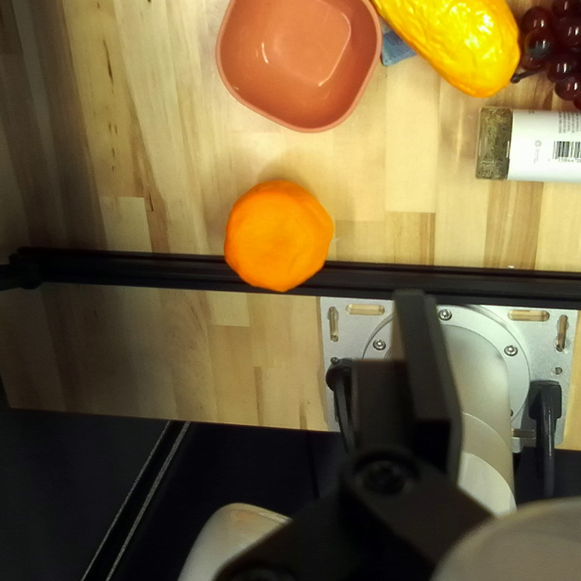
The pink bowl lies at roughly 50.2 cm from the camera.
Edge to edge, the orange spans 6.9 cm.
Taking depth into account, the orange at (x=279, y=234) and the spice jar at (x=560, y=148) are 18.1 cm apart.
